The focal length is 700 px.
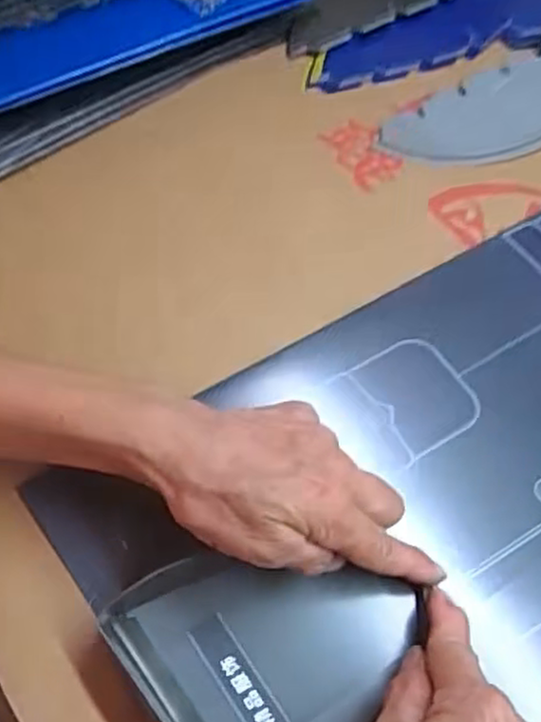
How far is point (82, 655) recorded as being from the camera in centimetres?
29.2

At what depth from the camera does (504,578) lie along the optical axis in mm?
336

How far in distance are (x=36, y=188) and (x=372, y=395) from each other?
0.790 feet

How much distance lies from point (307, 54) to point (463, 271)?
19.6 centimetres

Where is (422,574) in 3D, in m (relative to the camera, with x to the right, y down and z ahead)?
(0.071, 0.101, 0.317)

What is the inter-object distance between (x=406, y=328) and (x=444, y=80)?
0.694 ft

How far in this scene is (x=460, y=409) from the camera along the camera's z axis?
38.4 cm

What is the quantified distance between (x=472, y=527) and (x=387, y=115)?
0.28m

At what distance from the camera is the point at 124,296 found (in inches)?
16.28

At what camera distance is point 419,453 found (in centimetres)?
36.7

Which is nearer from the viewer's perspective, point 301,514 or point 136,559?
point 301,514

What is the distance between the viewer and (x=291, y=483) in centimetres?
28.6

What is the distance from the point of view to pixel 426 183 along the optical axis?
0.48m

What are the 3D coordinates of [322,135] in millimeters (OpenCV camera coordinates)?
(30, -135, 490)

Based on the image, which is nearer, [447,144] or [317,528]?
[317,528]

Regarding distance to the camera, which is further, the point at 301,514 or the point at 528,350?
the point at 528,350

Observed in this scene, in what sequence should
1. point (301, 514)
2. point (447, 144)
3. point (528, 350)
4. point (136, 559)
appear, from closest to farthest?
point (301, 514), point (136, 559), point (528, 350), point (447, 144)

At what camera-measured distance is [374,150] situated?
1.606 feet

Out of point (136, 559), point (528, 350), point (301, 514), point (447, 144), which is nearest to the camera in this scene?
point (301, 514)

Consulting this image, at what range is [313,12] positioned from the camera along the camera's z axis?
0.56m

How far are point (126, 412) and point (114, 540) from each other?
0.07 metres

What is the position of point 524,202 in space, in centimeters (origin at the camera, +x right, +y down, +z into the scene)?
(15.5, -9.0, 48.1)

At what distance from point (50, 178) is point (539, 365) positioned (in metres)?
0.31
